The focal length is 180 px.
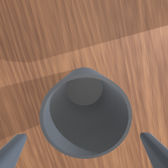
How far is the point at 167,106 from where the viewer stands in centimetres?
25.4

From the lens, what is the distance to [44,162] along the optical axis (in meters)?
0.275

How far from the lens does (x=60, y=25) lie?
0.224m

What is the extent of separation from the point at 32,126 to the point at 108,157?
12.1 centimetres

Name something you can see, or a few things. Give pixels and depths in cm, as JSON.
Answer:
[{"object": "cup", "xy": [85, 114], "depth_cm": 22.5}]

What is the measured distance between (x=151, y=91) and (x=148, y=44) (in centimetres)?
6.3

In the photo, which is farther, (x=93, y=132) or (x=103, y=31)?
(x=103, y=31)

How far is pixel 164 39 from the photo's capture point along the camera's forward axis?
23.0 centimetres

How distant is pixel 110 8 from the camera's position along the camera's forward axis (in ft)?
0.721

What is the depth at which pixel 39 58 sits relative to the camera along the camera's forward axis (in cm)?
23.4

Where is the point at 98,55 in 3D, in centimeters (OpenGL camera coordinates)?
(1.8, 3.6, -23.4)

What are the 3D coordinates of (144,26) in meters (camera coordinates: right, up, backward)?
(0.076, 0.071, -0.226)

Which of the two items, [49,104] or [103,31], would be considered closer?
[49,104]

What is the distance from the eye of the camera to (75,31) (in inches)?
8.90

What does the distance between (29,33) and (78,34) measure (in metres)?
0.061

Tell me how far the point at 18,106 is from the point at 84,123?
0.101m

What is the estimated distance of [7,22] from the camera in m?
0.222

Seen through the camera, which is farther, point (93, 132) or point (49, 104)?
point (93, 132)
